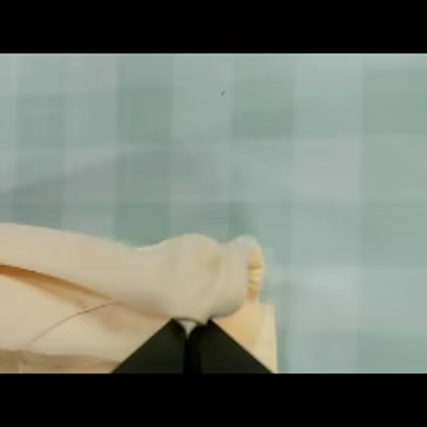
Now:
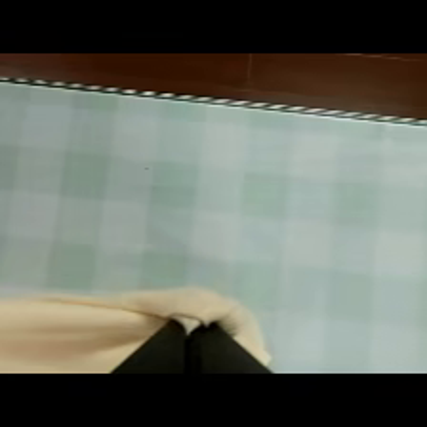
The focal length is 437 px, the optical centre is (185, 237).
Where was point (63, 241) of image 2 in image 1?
[129, 200]
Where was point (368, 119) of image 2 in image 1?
out of view
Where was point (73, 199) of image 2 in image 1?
[137, 145]
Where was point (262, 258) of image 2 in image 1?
[412, 196]
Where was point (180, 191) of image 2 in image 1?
[277, 115]
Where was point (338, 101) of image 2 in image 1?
out of view
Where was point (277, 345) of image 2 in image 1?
out of view
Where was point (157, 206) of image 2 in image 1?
[247, 141]
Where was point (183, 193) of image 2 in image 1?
[283, 117]
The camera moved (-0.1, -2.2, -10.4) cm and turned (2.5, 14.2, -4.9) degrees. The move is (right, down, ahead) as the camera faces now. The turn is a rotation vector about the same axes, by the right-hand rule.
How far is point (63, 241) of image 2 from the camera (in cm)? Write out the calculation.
In image 1: (129, 200)
Lens distortion: small
Without the rotation = (129, 200) rotated by (-2.5, -14.2, 4.9) degrees = (16, 208)
Disparity in x = 16 − 63 = -47 px
Pixels from centre = 16 − 185 = -169 px
Depth = (focal length × move right − pixels from centre × move ahead) / disparity = (437 × (-0.1) − (-169) × (-10.4)) / (-47) = (-43.7 − 1757.6) / (-47) = -1801.3 / (-47) = 38.3 cm
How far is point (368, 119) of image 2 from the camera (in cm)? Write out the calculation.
In image 1: out of view, so can't triangulate
Estimated depth ≈ 40.6 cm
